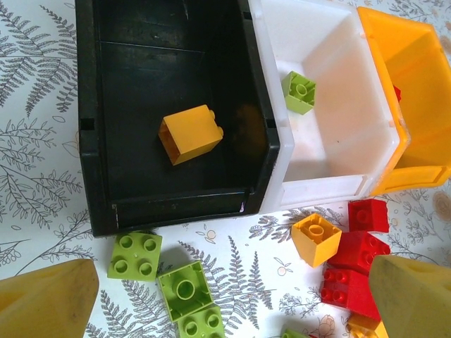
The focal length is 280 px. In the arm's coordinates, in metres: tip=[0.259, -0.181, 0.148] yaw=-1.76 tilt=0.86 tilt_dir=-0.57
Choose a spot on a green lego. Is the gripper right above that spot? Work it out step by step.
Green lego: pixel (184, 285)
Spot straight below the gripper: (165, 266)
Error right in the image ≈ 0.011 m
Error up in the image ≈ -0.013 m
Image right, in the arm's axes = (cos(yaw), sin(yaw)) = (cos(-1.76), sin(-1.76)) = (-0.188, -0.982)
Image up, in the arm's axes = (-sin(yaw), cos(yaw)) = (0.982, -0.188)
Move = error right × image right + error up × image up = 0.011 × (-0.188, -0.982) + (-0.013) × (0.982, -0.188) = (-0.015, -0.008) m
Target = tip + move = (0.259, -0.181) + (-0.015, -0.008) = (0.244, -0.189) m
Distance to move = √((-0.015)² + (-0.008)²) = 0.017 m
Lined up (within 0.02 m)? 0.017 < 0.02, so yes
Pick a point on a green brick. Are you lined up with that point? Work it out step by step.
Green brick: pixel (202, 324)
Spot straight below the gripper: (165, 266)
Error right in the image ≈ 0.025 m
Error up in the image ≈ -0.039 m
Image right, in the arm's axes = (cos(yaw), sin(yaw)) = (cos(-1.76), sin(-1.76)) = (-0.188, -0.982)
Image up, in the arm's axes = (-sin(yaw), cos(yaw)) = (0.982, -0.188)
Move = error right × image right + error up × image up = 0.025 × (-0.188, -0.982) + (-0.039) × (0.982, -0.188) = (-0.043, -0.017) m
Target = tip + move = (0.259, -0.181) + (-0.043, -0.017) = (0.216, -0.198) m
Distance to move = √((-0.043)² + (-0.017)²) = 0.046 m
Lined up (within 0.02 m)? 0.046 ≥ 0.02, so no
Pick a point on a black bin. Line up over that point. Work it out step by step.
Black bin: pixel (157, 59)
Spot straight below the gripper: (165, 266)
Error right in the image ≈ -0.019 m
Error up in the image ≈ 0.182 m
Image right, in the arm's axes = (cos(yaw), sin(yaw)) = (cos(-1.76), sin(-1.76)) = (-0.188, -0.982)
Image up, in the arm's axes = (-sin(yaw), cos(yaw)) = (0.982, -0.188)
Move = error right × image right + error up × image up = -0.019 × (-0.188, -0.982) + 0.182 × (0.982, -0.188) = (0.182, -0.016) m
Target = tip + move = (0.259, -0.181) + (0.182, -0.016) = (0.441, -0.197) m
Distance to move = √(0.182² + (-0.016)²) = 0.183 m
Lined up to begin with (within 0.02 m)? 0.183 ≥ 0.02, so no
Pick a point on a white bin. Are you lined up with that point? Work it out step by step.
White bin: pixel (337, 148)
Spot straight below the gripper: (165, 266)
Error right in the image ≈ 0.165 m
Error up in the image ≈ 0.113 m
Image right, in the arm's axes = (cos(yaw), sin(yaw)) = (cos(-1.76), sin(-1.76)) = (-0.188, -0.982)
Image up, in the arm's axes = (-sin(yaw), cos(yaw)) = (0.982, -0.188)
Move = error right × image right + error up × image up = 0.165 × (-0.188, -0.982) + 0.113 × (0.982, -0.188) = (0.080, -0.183) m
Target = tip + move = (0.259, -0.181) + (0.080, -0.183) = (0.339, -0.364) m
Distance to move = √(0.080² + (-0.183)²) = 0.200 m
Lined up (within 0.02 m)? 0.200 ≥ 0.02, so no
